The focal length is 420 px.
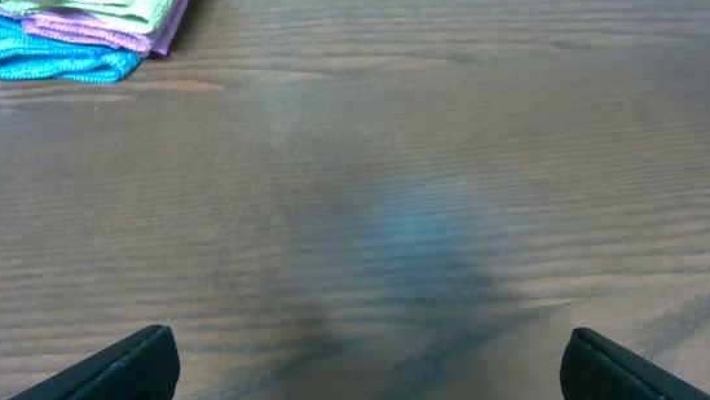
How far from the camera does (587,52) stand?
11.82 inches

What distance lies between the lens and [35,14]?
0.26 m

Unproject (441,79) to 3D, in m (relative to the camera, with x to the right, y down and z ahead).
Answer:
(0.059, -0.082, 0.286)

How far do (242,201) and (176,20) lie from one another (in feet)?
0.54

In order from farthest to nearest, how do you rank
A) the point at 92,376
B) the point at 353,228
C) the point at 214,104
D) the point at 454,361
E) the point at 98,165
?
the point at 214,104, the point at 98,165, the point at 353,228, the point at 454,361, the point at 92,376

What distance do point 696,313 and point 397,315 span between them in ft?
0.46

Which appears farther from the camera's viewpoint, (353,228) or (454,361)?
(353,228)

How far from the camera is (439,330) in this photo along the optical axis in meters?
0.19

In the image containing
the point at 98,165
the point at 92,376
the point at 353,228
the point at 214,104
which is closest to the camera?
the point at 92,376

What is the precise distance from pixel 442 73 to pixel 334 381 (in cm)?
21.1

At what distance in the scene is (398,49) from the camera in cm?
30.6

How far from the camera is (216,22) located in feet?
1.08

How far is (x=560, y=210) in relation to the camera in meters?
0.23

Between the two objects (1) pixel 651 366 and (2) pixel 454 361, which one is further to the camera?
(2) pixel 454 361

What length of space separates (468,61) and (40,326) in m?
0.29

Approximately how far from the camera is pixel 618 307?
0.636 feet

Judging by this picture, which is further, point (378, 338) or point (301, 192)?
point (301, 192)

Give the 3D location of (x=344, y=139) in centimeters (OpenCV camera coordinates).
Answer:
(-0.6, -3.7, 25.8)

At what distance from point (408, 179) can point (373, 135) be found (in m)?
0.04

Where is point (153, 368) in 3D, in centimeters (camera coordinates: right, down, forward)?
(-4.1, 3.5, 8.7)

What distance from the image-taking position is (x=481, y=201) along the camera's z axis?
0.23 m

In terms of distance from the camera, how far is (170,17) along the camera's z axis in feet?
0.98
